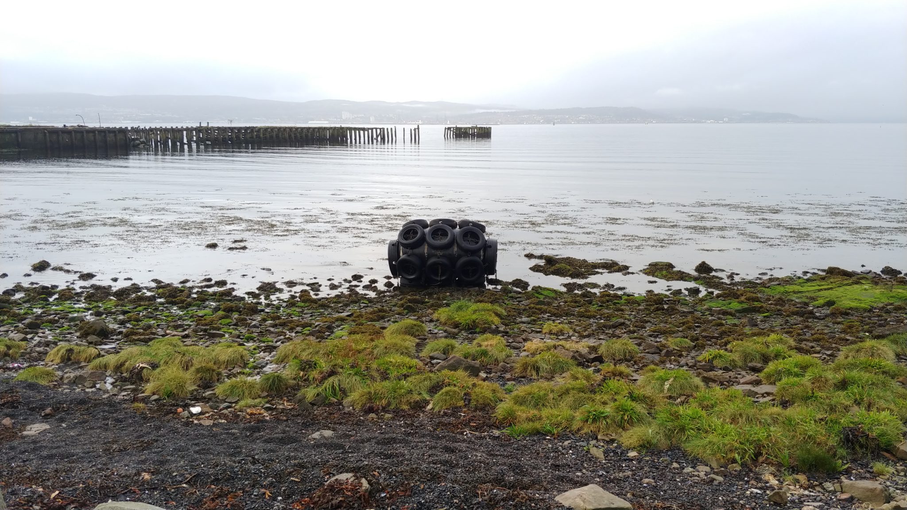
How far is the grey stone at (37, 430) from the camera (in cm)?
718.0
